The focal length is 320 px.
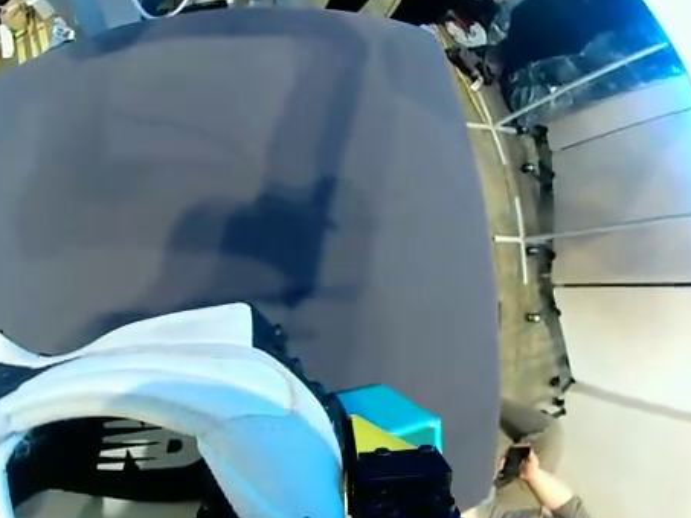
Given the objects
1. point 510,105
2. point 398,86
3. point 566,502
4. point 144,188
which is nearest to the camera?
point 144,188

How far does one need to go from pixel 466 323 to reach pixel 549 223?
5.153 ft

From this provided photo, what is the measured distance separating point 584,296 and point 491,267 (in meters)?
1.24

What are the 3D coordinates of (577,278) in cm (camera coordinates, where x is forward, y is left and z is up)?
(132.9, -117.8, -6.1)

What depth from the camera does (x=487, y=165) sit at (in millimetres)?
1542

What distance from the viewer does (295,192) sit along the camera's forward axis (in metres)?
0.42

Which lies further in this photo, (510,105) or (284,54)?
(510,105)

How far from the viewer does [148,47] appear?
0.36 m

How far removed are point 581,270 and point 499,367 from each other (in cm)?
121.6

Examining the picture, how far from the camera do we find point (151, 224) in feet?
1.16

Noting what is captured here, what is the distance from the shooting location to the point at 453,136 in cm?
51.4

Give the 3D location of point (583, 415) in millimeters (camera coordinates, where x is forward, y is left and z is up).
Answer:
(1365, -1446, -872)

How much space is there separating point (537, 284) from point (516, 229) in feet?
1.12

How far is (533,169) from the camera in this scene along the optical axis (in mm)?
1639

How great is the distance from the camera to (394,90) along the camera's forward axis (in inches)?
19.13

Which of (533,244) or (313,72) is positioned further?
(533,244)

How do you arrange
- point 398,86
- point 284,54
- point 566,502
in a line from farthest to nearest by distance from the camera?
point 566,502
point 398,86
point 284,54

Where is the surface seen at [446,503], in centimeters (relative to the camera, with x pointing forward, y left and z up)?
(6.3, -2.7, -6.2)

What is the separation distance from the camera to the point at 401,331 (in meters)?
0.45

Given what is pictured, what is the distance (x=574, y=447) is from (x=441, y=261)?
190.4 centimetres

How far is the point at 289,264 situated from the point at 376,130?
244mm

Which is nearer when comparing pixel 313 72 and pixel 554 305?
pixel 313 72

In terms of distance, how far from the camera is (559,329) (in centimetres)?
159.1
